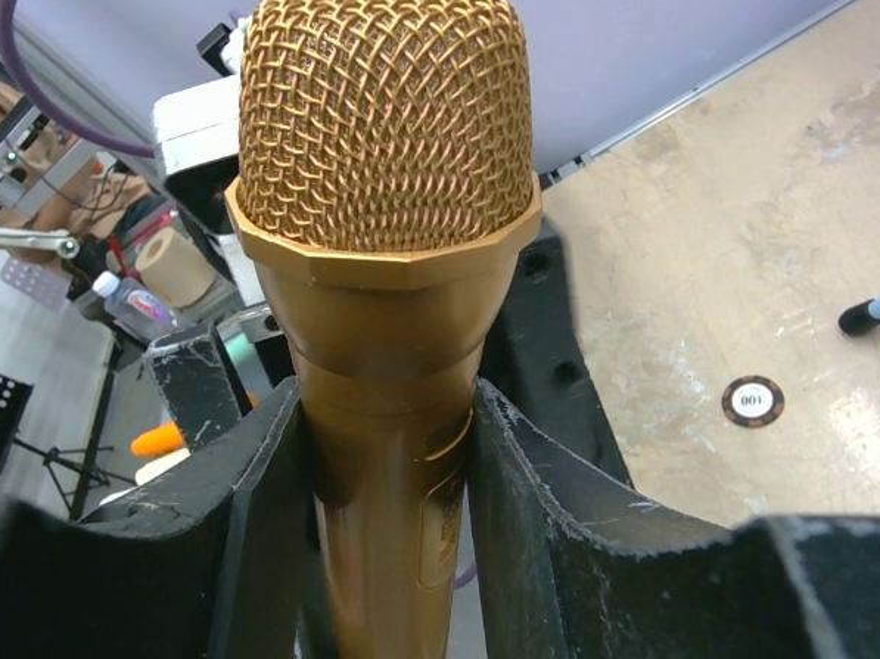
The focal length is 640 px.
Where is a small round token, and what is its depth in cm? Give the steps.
Pixel: (753, 401)
Edge pixels: (752, 376), (752, 426)
Span in pixels = 426 - 376 = 50 px
Real span ≈ 3.7 cm
Depth = focal length × real span / span in pixels = 640 × 3.7 / 50 = 47.4 cm
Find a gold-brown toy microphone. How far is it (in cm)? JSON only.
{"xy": [385, 190], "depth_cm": 8.2}
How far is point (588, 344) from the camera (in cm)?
56.7
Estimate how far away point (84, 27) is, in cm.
59.2
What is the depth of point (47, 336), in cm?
271.1
